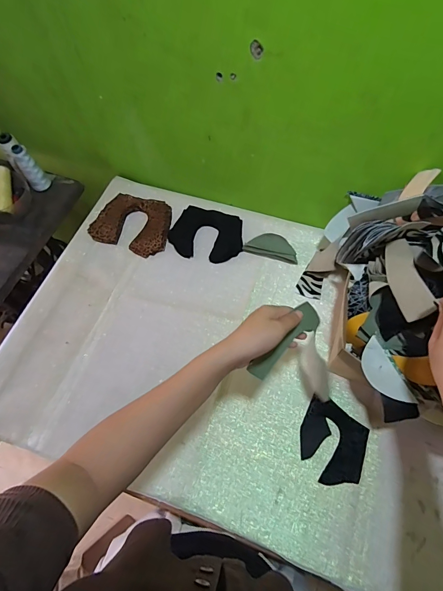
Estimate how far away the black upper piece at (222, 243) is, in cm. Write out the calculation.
Edge pixels: (167, 236), (242, 235)
True span ≈ 16.5 cm
Span in the image = sqrt((242 - 167)^2 + (236 - 235)^2) = 75 px
Focal length ≈ 340 px
Depth = focal length * true span / span in the image = 340 * 16.5 / 75 = 74.8 cm
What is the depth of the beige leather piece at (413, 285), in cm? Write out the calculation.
Edge pixels: (388, 243), (424, 317)
True span ≈ 12.3 cm
Span in the image = sqrt((424 - 388)^2 + (317 - 243)^2) = 82 px
Depth = focal length * true span / span in the image = 340 * 12.3 / 82 = 51.0 cm
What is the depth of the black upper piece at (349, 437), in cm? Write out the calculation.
Edge pixels: (330, 399), (330, 486)
True span ≈ 14.3 cm
Span in the image = 486 - 399 = 87 px
Depth = focal length * true span / span in the image = 340 * 14.3 / 87 = 55.9 cm
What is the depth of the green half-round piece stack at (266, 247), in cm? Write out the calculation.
Edge pixels: (243, 245), (297, 259)
True span ≈ 12.0 cm
Span in the image = sqrt((297 - 243)^2 + (259 - 245)^2) = 56 px
Depth = focal length * true span / span in the image = 340 * 12.0 / 56 = 72.9 cm
